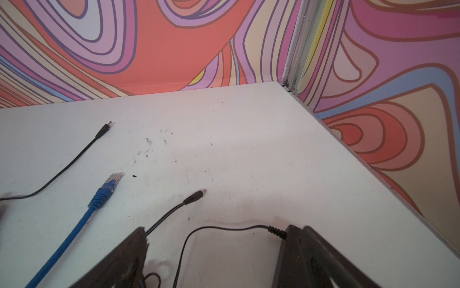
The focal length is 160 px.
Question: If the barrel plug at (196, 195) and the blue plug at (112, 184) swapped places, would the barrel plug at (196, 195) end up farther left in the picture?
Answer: yes

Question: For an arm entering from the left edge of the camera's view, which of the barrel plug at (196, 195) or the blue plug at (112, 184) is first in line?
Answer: the blue plug

